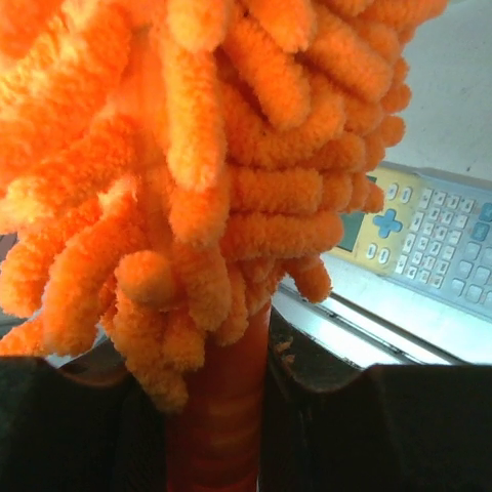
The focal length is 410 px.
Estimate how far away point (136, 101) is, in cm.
6.4
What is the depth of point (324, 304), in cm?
35.1
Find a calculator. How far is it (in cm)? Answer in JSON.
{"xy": [461, 240], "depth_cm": 26.9}
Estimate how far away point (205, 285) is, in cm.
6.8
